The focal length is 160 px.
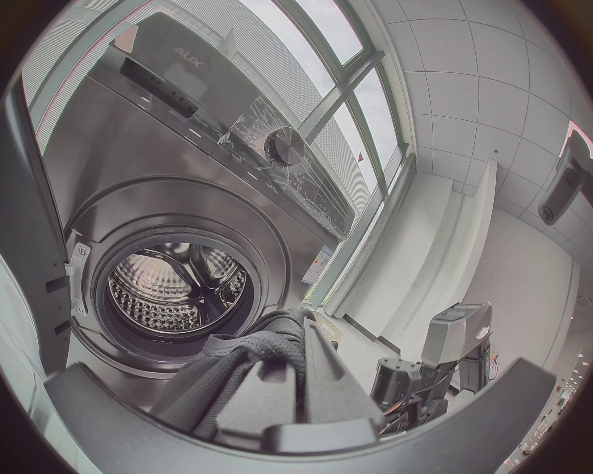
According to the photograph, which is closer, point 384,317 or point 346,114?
point 346,114

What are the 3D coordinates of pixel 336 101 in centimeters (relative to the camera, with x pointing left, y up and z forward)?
(-31.4, 104.3, 99.4)

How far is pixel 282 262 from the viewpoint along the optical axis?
342 mm

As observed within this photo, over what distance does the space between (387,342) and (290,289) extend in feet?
7.63

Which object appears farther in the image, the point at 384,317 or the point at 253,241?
the point at 384,317

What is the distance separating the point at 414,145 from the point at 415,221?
1.19 metres

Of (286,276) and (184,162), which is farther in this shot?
(286,276)

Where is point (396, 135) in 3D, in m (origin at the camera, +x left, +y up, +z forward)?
(-1.488, 1.508, 1.888)

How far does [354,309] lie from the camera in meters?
2.13

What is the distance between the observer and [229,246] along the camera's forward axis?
25.0cm

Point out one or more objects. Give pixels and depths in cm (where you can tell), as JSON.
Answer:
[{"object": "drum", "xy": [176, 286], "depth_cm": 48.4}, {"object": "cloth", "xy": [247, 364]}]

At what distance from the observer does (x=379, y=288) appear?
6.769 ft

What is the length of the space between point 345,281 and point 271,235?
6.735ft

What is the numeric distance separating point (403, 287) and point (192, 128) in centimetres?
252.7

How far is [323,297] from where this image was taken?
6.825 ft

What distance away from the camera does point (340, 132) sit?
49.06 inches

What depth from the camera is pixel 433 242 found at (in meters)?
1.89

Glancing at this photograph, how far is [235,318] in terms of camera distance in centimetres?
36.6
